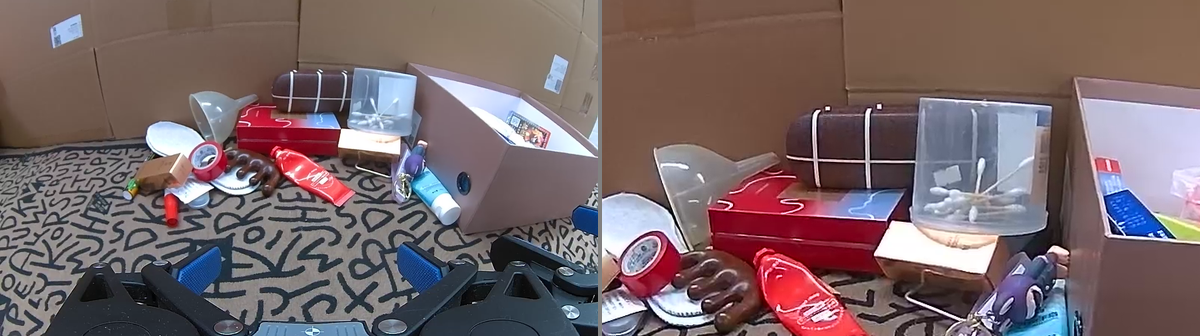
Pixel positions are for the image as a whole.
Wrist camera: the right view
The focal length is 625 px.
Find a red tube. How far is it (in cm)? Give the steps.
Position in the image: (812, 307)
Opposite edges: (786, 329), (830, 287)
Span in the image = sqrt((830 - 786)^2 + (329 - 287)^2) = 61 px
Real span: about 4.0 cm
Distance from the camera = focal length * real span / span in the image = 625 * 4.0 / 61 = 41.0 cm
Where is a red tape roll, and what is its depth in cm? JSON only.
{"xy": [650, 263], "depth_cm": 39.8}
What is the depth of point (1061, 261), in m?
0.393
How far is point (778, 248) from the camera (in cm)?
44.5
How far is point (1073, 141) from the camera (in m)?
0.428
